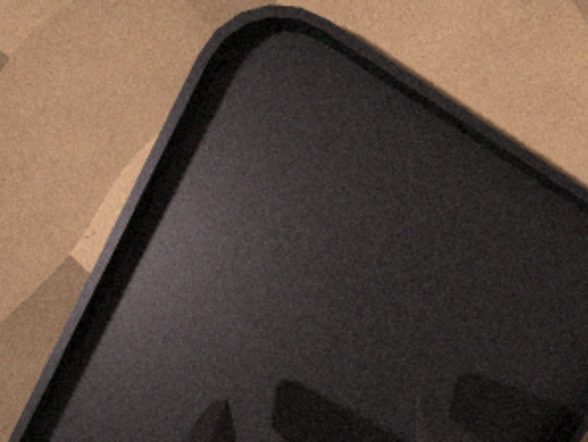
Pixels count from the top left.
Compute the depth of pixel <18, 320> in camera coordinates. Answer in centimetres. Pixel <18, 320> sits about 14.9 centimetres away.
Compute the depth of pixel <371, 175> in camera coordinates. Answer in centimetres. Pixel <371, 175> sits about 13.6 centimetres away.
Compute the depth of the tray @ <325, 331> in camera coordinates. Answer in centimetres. The tray @ <325, 331> sits about 13.6 centimetres away.
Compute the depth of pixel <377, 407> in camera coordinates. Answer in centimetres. Pixel <377, 407> sits about 13.4 centimetres away.
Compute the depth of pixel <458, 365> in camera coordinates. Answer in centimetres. Pixel <458, 365> sits about 13.2 centimetres away.
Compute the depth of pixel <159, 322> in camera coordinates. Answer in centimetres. Pixel <159, 322> sits about 14.2 centimetres away.
